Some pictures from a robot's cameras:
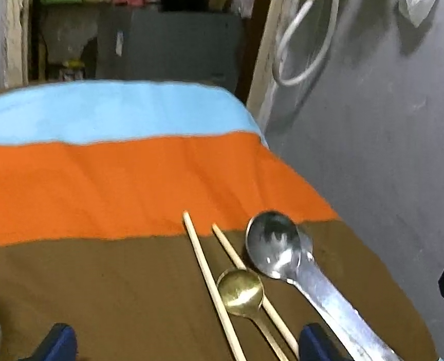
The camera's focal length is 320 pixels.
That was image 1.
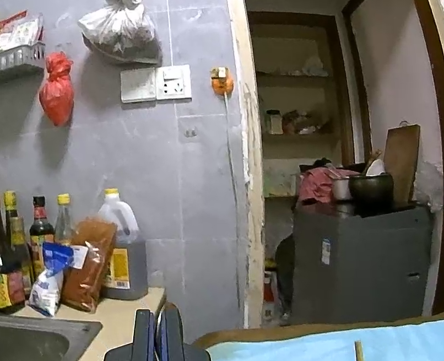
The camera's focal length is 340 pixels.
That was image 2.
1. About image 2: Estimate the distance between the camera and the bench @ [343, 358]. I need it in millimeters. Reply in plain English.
Measured from the camera, the bench @ [343, 358] is 415 millimetres away.
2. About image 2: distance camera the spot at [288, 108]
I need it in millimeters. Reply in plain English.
The estimated depth of the spot at [288, 108] from the camera is 2184 millimetres.
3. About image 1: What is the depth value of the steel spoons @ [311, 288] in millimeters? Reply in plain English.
The distance between the lens and the steel spoons @ [311, 288] is 198 millimetres.
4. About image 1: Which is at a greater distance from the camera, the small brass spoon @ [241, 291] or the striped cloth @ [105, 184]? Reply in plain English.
Of the two, the small brass spoon @ [241, 291] and the striped cloth @ [105, 184], the farther is the striped cloth.
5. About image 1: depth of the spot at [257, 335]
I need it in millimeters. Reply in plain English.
The depth of the spot at [257, 335] is 158 millimetres.
